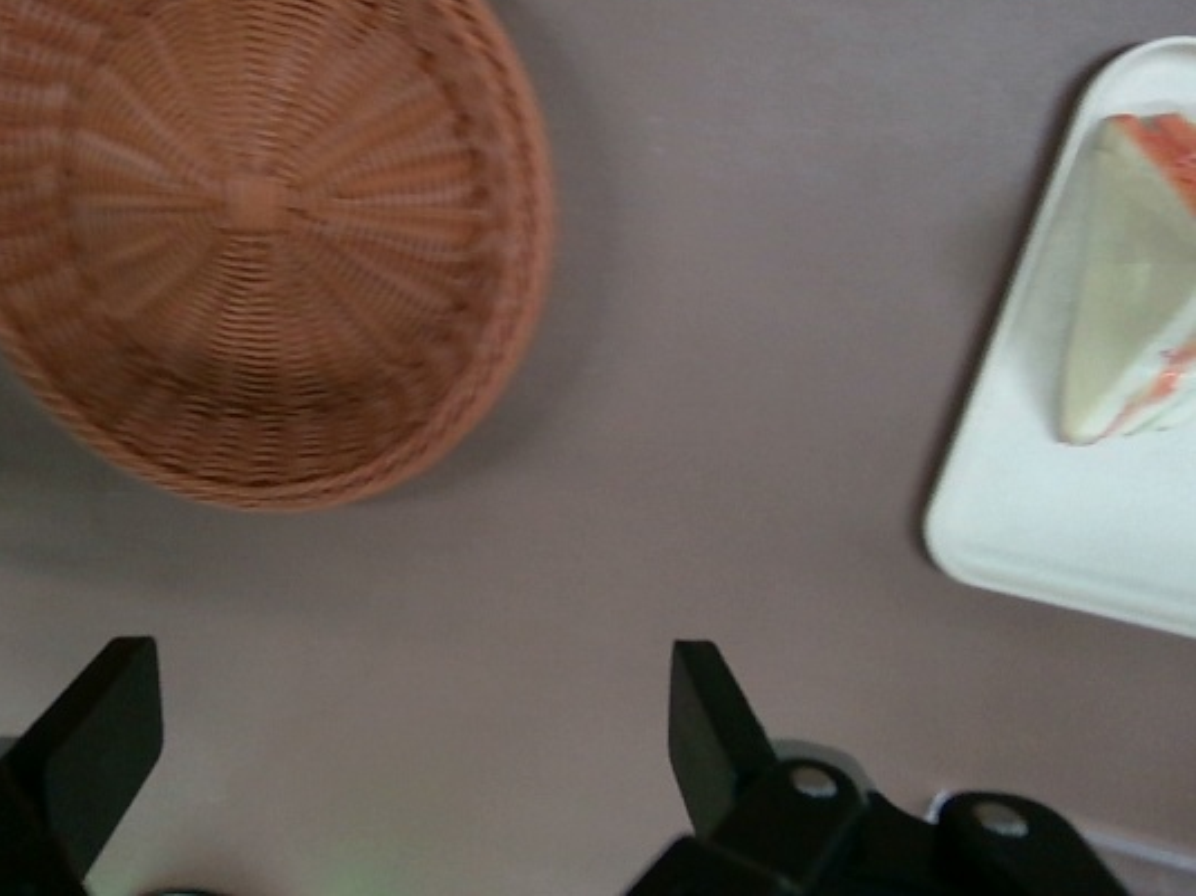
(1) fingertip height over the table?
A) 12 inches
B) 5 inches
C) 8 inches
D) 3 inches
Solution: A)
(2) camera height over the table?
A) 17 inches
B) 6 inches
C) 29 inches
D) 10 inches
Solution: A)
